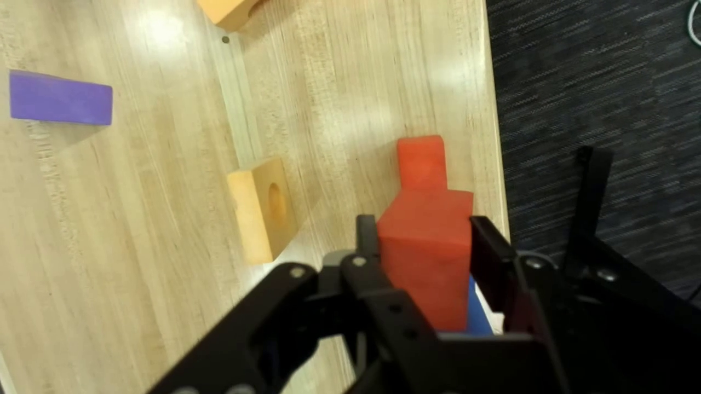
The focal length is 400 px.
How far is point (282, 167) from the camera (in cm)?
36.9
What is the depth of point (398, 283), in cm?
15.7
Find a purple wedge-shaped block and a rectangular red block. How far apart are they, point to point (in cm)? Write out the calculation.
Purple wedge-shaped block: at (60, 98), depth ≈ 35.4 cm
Rectangular red block: at (426, 273), depth ≈ 15.3 cm
Offset across the image ≈ 30.8 cm
Depth offset = 35.4 − 15.3 = 20.1 cm
Straight-line distance = √(offset across the image² + depth offset²) = √(30.8² + 20.1²) = 36.8 cm
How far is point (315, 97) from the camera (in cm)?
35.6
